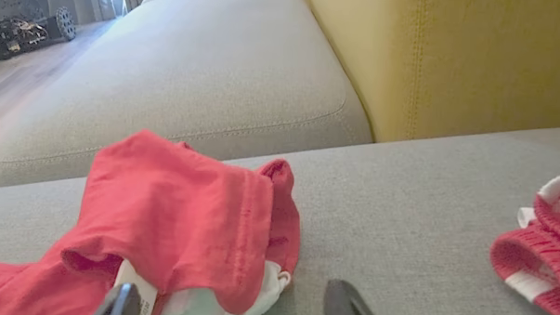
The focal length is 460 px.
Point (x=433, y=301) closer than 4 inches to the lens? no
If I'm looking through this camera, how far away is point (x=365, y=114) (inches)? Tell me briefly. The scene depth at point (x=365, y=114) is 27.3 inches.
Point (x=519, y=102) nearer to the lens than point (x=329, y=163)? no
